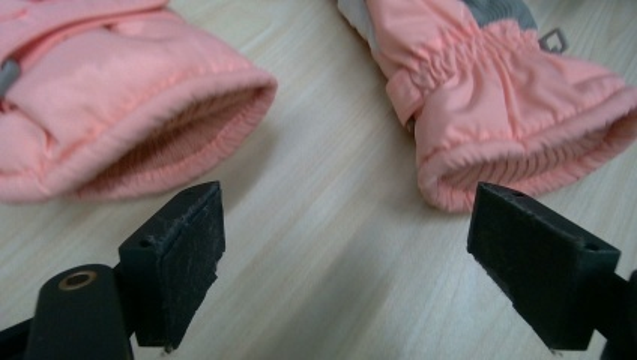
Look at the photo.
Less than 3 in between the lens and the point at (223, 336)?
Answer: No.
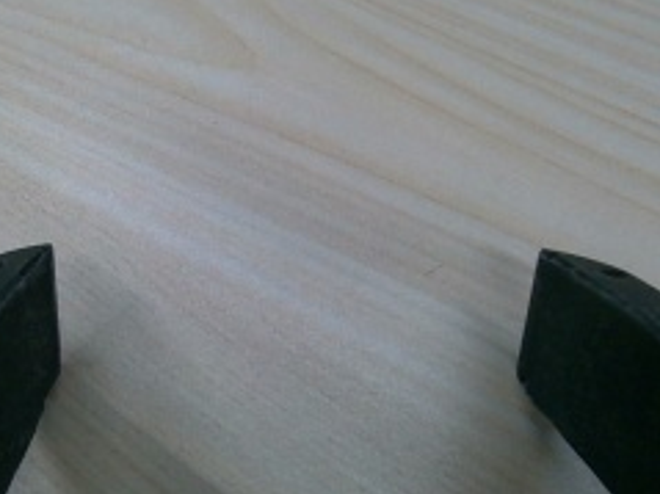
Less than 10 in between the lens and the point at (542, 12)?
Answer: Yes.
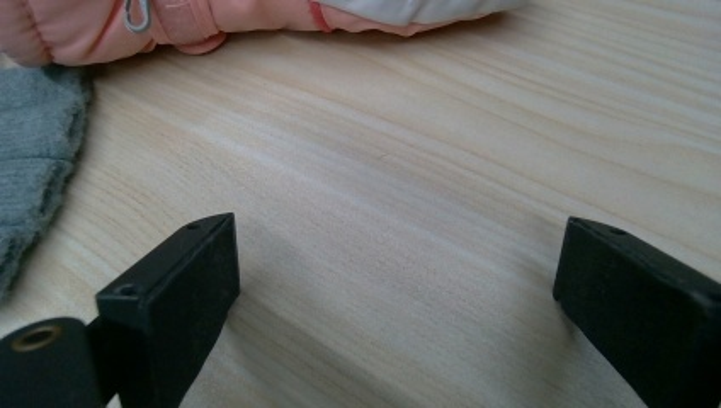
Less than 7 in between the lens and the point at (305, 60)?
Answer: Yes.
